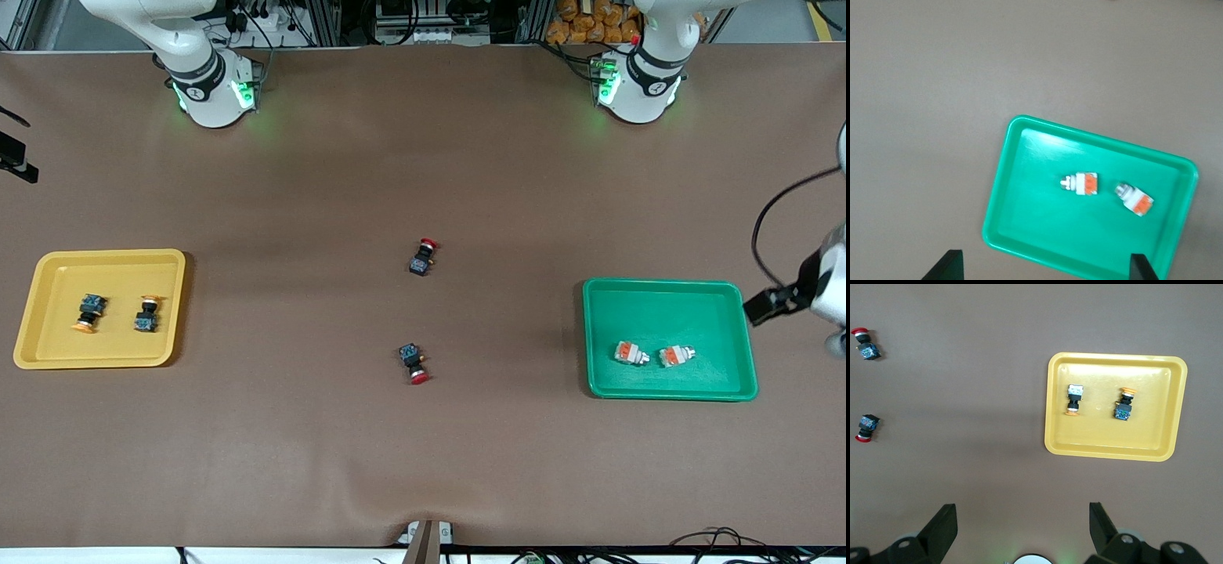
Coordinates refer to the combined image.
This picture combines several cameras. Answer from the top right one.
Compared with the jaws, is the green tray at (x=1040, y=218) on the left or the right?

I'm going with left.

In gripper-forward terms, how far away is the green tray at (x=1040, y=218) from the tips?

Approx. 36.1 centimeters.

